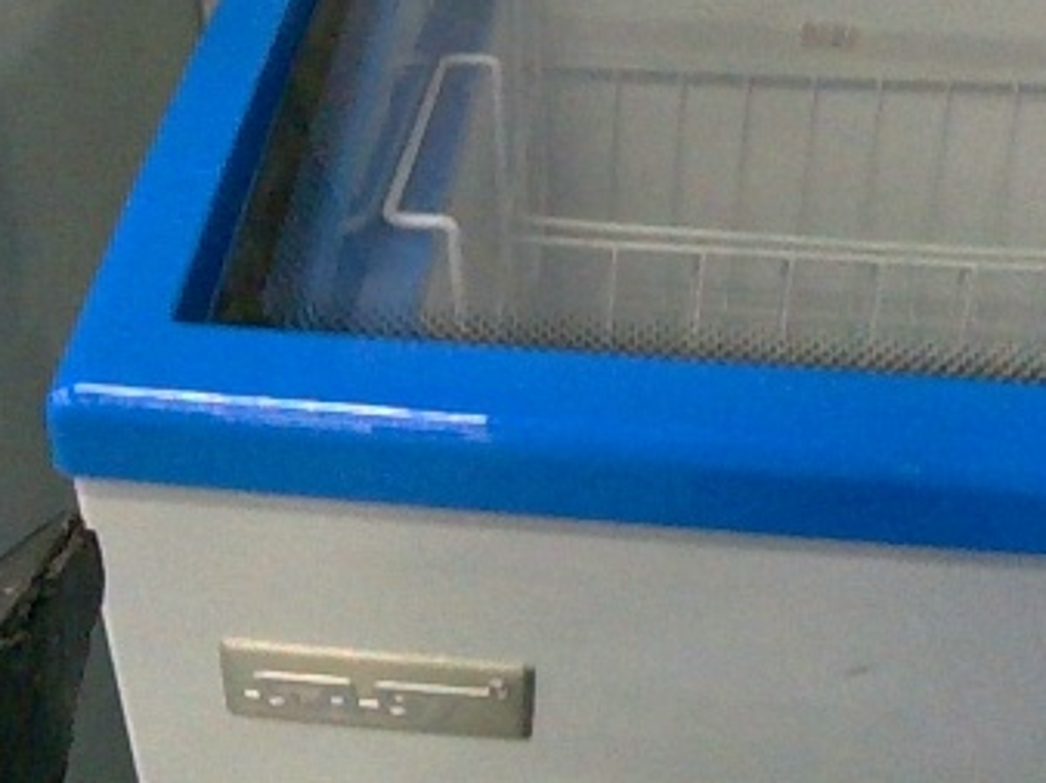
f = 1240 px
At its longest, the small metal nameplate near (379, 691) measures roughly 7.0cm.
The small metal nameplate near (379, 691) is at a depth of 28.1cm.
